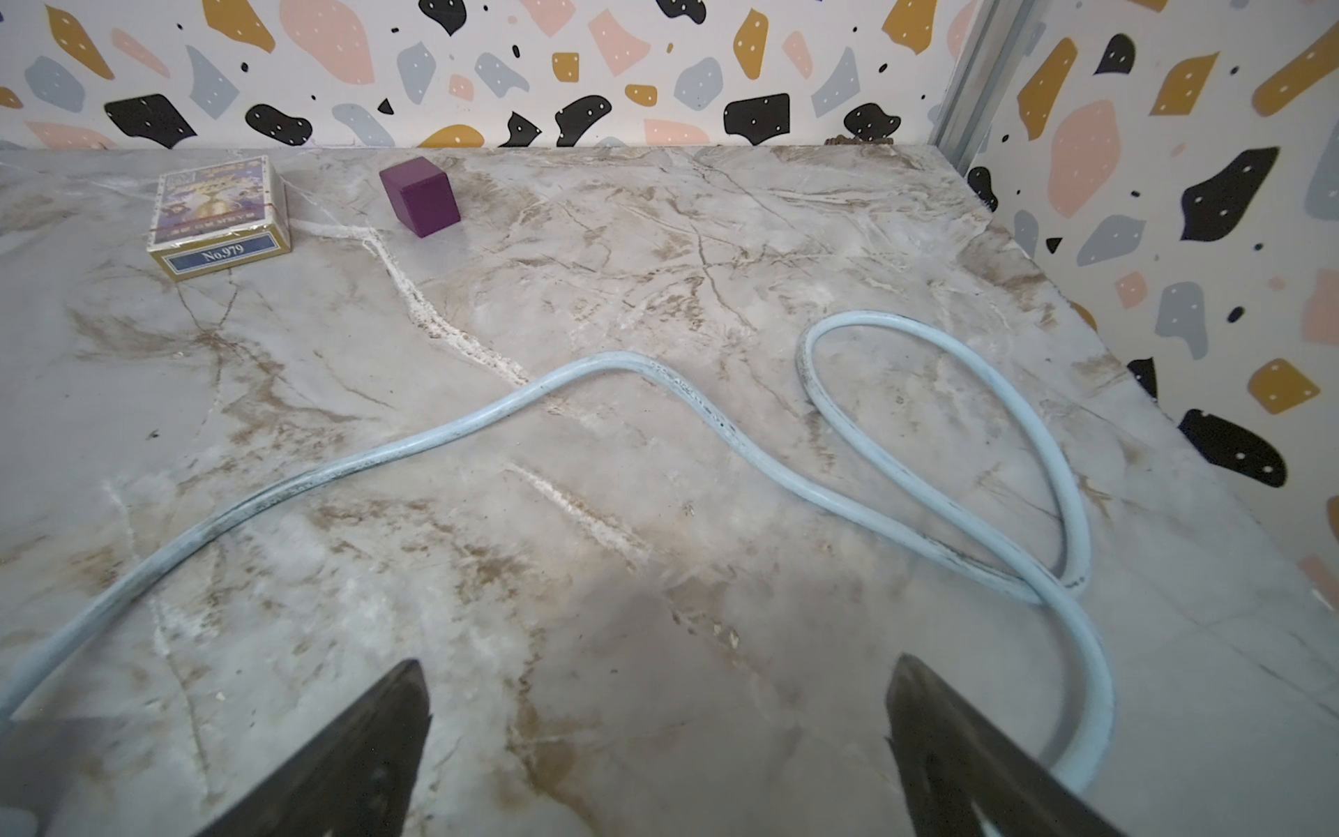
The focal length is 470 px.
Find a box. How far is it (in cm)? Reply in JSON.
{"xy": [217, 217], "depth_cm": 26.5}
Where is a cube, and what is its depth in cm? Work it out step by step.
Pixel: (420, 197)
Endpoints: (392, 208), (450, 183)
Size in the image = sqrt((450 - 392)**2 + (208 - 183)**2) = 63 px
Actual size ~ 3.7 cm
Depth = focal length * actual size / size in the image = 470 * 3.7 / 63 = 27.6 cm
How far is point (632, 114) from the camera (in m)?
0.388
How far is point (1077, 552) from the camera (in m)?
0.171
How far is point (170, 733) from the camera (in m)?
0.136
